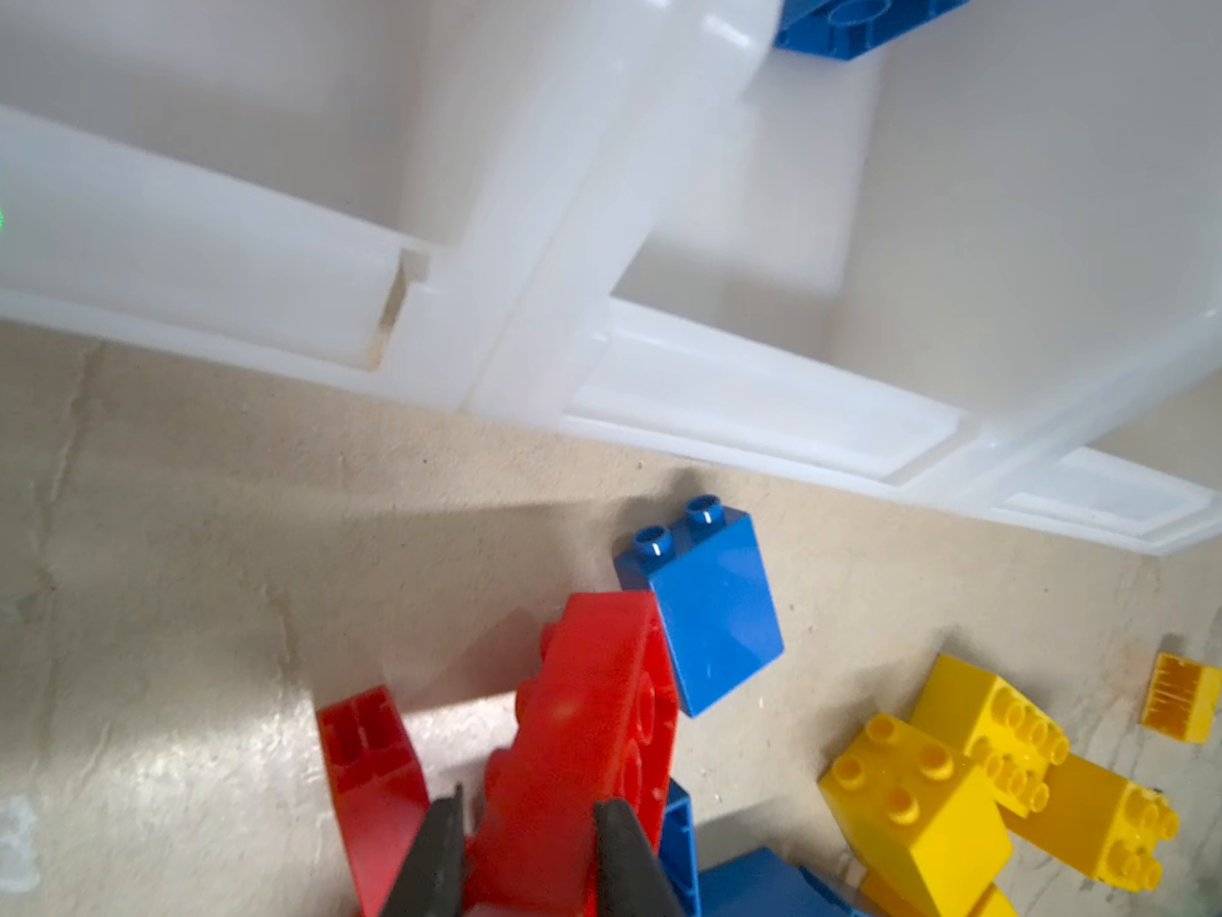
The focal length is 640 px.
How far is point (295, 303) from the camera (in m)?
0.087
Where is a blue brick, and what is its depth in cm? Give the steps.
Location: (698, 562)
Opposite edges: (673, 525), (748, 678)
Size in the image = sqrt((748 - 673)**2 + (678 - 525)**2) = 170 px
Physical size ~ 4.2 cm
Depth = focal length * physical size / size in the image = 640 * 4.2 / 170 = 15.8 cm
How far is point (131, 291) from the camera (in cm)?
8.2
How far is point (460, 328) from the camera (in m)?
0.090
